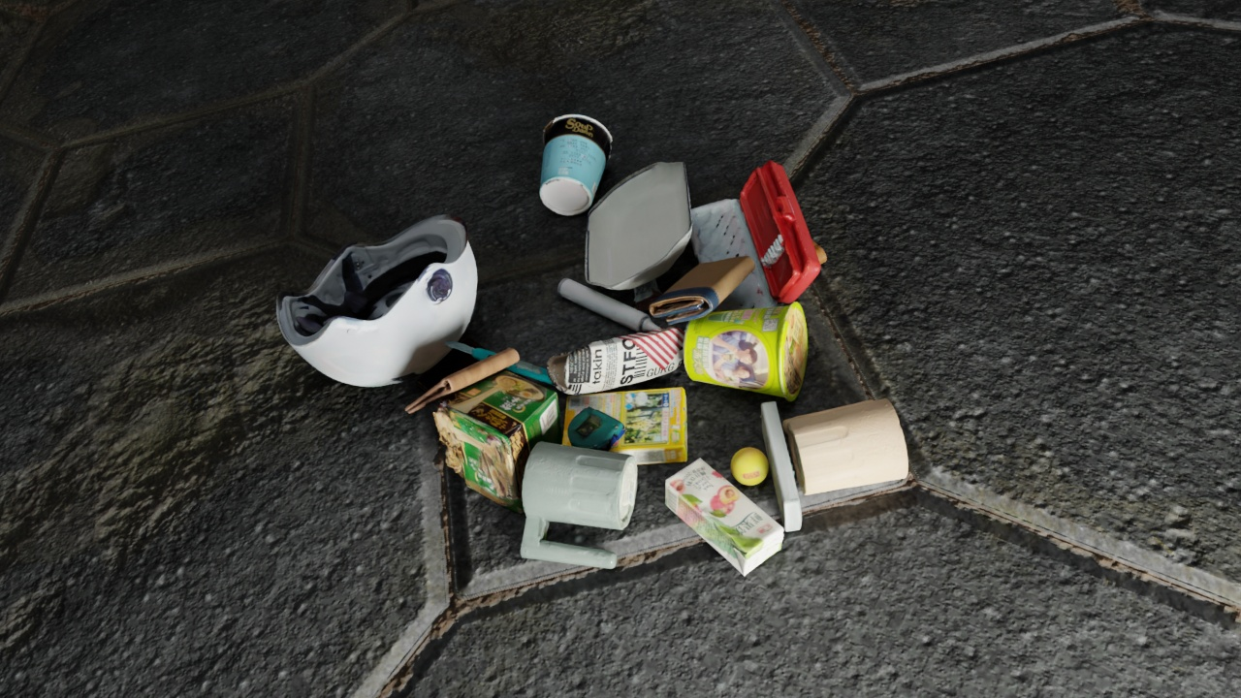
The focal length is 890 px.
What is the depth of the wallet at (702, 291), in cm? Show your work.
Edge pixels: (661, 326), (746, 256)
True size across the line of sight ≈ 13.0 cm
Size in the image = √((746 - 661)² + (326 - 256)²) = 110 px
Distance from the camera = focal length × true size / size in the image = 890 × 13.0 / 110 = 105.2 cm
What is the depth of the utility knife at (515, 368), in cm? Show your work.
Edge pixels: (447, 344), (551, 377)
True size across the line of sight ≈ 13.2 cm
Size in the image = √((551 - 447)² + (377 - 344)²) = 109 px
Distance from the camera = focal length × true size / size in the image = 890 × 13.2 / 109 = 107.8 cm
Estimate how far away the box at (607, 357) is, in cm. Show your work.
Edge pixels: (549, 376), (682, 346)
True size across the line of sight ≈ 16.1 cm
Size in the image = √((682 - 549)² + (376 - 346)²) = 136 px
Distance from the camera = focal length × true size / size in the image = 890 × 16.1 / 136 = 105.4 cm
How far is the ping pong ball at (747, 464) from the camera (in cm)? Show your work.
Edge pixels: (749, 446), (749, 486)
True size across the line of sight ≈ 4.2 cm
Size in the image = 486 - 446 = 40 px
Distance from the camera = focal length × true size / size in the image = 890 × 4.2 / 40 = 93.5 cm
